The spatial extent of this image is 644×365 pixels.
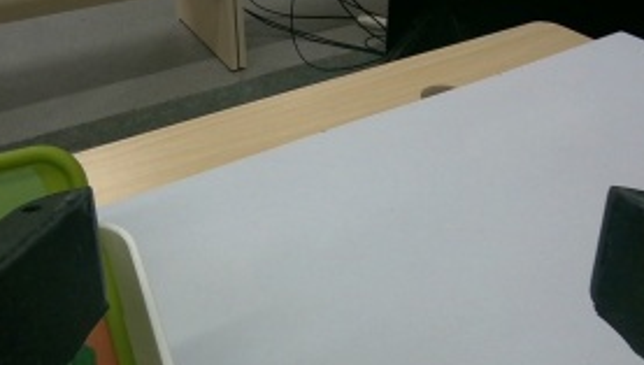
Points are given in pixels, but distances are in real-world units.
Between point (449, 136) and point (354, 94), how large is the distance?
12.2 centimetres

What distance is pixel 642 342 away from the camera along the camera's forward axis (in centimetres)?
8.5

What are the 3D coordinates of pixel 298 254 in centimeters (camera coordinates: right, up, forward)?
(-1.5, -4.5, 31.8)

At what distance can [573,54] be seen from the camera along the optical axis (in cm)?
55.4

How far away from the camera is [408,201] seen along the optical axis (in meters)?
0.360

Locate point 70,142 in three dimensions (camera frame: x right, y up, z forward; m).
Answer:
(-0.734, 0.116, 1.445)

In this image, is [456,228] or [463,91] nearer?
[456,228]

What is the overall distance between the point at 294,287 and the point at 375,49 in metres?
1.704

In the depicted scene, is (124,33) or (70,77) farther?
(124,33)

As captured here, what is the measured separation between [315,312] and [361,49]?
171.3 cm

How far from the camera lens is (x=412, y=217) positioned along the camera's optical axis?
1.143 ft

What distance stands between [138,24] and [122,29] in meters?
0.073

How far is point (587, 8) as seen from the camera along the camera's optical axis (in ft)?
3.739

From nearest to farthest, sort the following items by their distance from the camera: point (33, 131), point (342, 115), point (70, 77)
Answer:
point (342, 115) → point (33, 131) → point (70, 77)

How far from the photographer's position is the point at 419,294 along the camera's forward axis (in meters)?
0.299

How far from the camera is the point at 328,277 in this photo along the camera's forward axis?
304 mm

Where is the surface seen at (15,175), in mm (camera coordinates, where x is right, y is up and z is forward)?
(-109, 3, 174)

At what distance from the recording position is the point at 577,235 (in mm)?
344

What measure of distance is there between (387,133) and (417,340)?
0.192m

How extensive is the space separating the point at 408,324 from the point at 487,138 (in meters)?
0.201

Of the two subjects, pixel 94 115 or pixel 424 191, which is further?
pixel 94 115

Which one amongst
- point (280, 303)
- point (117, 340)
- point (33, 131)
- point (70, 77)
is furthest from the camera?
point (70, 77)

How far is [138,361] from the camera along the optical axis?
18.1cm
